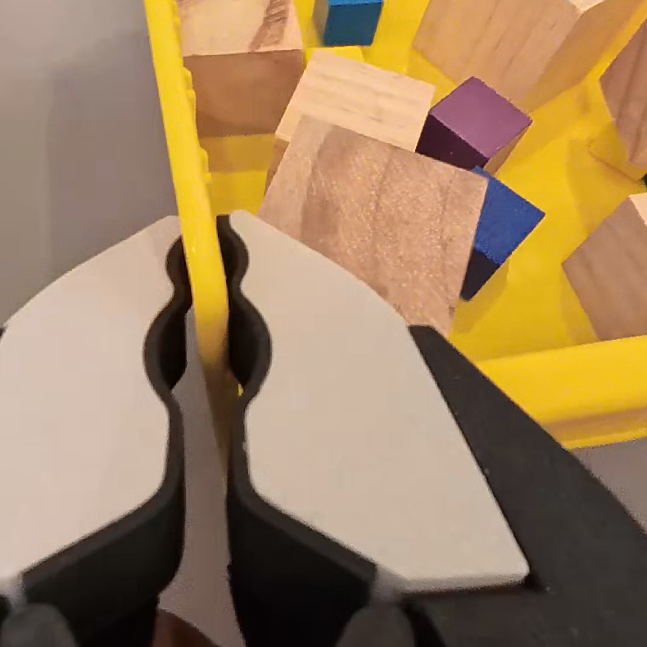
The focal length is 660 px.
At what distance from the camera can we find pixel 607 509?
0.08 metres

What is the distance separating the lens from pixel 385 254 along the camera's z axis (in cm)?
15.9

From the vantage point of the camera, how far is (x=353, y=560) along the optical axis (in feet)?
0.22

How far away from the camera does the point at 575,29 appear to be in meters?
0.21

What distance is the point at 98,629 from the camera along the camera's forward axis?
0.07 metres

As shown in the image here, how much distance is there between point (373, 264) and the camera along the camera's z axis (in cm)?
15.7

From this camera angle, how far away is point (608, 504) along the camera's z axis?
0.256 feet

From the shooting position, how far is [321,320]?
0.321ft

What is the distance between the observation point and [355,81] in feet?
0.64
